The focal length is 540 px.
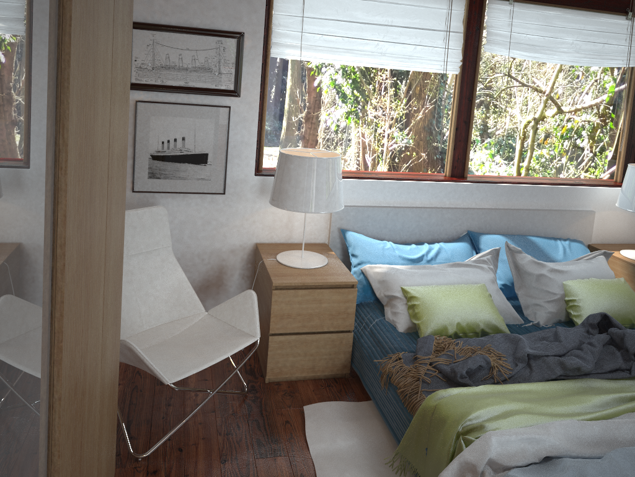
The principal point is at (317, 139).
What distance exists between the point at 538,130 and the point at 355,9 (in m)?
1.54

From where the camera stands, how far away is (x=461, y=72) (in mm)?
3508

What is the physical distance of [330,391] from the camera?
8.58 feet

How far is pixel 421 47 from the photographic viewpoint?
11.1 ft

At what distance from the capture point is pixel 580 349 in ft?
7.63

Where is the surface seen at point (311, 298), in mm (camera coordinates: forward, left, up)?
(2628, 29, -767)

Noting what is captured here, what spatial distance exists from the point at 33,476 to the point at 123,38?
937 millimetres

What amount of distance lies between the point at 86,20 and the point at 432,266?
8.20 ft

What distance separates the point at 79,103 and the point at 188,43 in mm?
2213

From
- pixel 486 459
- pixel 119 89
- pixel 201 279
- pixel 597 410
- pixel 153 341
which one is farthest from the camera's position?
pixel 201 279

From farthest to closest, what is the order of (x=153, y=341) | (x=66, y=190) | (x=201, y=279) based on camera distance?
1. (x=201, y=279)
2. (x=153, y=341)
3. (x=66, y=190)

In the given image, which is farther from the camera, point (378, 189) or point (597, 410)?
point (378, 189)

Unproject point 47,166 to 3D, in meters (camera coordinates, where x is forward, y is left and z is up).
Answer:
(0.67, 0.33, -0.03)

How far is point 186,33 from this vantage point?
2.90 m

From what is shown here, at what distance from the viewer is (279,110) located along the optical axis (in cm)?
326

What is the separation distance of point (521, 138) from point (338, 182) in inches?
61.9

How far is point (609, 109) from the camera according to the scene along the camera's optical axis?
3828 mm

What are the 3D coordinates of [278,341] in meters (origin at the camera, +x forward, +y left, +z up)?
(2.61, 0.19, -0.97)

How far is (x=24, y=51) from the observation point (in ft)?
1.79

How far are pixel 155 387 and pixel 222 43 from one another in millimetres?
1751

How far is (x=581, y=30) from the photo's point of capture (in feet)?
12.0

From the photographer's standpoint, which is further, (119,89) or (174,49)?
(174,49)

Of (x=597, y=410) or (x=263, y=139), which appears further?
(x=263, y=139)
